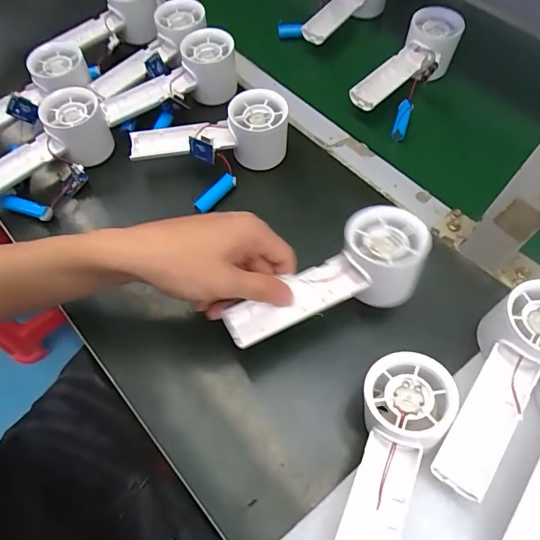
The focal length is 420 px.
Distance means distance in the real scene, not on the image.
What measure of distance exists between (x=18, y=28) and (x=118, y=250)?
1.999 feet

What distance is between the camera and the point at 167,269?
26.1cm

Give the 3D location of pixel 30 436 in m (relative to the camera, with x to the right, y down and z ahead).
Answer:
(-0.276, 0.191, 0.465)

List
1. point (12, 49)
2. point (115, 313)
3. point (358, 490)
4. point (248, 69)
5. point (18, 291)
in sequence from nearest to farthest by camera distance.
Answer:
point (358, 490)
point (18, 291)
point (115, 313)
point (248, 69)
point (12, 49)

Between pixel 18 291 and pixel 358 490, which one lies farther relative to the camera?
pixel 18 291

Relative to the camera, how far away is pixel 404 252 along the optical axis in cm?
30.6

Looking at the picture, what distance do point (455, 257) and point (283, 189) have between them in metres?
0.18

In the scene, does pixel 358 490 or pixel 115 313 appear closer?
pixel 358 490

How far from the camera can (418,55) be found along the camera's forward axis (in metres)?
0.48

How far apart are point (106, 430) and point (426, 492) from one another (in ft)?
1.15

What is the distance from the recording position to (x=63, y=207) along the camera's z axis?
1.415 feet

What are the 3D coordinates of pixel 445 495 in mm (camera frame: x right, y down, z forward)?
(122, 157, 286)

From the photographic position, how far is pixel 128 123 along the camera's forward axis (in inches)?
17.73

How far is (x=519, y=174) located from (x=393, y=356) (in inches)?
6.31

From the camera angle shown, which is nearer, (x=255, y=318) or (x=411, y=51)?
(x=255, y=318)

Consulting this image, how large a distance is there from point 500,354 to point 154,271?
251 mm

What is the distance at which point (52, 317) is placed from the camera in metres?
1.03

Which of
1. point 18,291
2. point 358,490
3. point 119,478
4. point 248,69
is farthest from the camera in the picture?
point 248,69

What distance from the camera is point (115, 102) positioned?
0.46m

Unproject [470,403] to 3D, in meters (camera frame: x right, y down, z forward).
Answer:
(0.138, 0.092, 0.287)

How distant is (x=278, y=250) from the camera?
0.30m

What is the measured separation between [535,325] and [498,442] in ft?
0.29

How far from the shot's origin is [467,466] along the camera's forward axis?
270 mm
